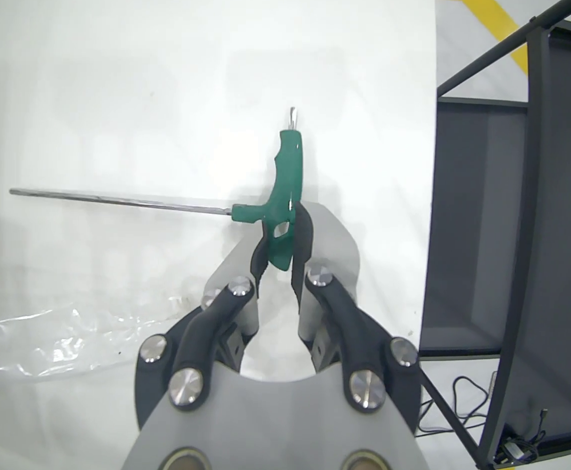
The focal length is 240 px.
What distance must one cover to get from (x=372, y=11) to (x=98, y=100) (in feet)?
0.55

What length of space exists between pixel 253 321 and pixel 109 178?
0.13m

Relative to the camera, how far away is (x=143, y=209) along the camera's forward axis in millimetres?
145

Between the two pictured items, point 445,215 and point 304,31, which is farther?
point 445,215

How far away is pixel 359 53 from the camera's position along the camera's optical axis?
12.8cm

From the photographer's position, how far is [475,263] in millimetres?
704

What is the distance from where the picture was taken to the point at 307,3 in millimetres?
123

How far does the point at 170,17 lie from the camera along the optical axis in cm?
12.3

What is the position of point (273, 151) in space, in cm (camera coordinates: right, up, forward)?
(-0.8, 4.9, 13.9)

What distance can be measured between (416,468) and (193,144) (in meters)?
0.16

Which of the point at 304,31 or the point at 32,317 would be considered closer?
the point at 304,31

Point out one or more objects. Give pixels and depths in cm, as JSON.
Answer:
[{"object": "green T-handle hex key", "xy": [287, 167], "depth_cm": 12.6}]

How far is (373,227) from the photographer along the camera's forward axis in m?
0.15

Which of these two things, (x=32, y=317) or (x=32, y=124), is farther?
(x=32, y=317)

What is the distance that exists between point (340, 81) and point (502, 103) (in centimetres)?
82.5

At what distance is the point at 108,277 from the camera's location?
15.3 centimetres

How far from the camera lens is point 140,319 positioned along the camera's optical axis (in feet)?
0.53

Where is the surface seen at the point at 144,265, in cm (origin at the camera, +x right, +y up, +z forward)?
(-9.1, -2.0, 15.2)
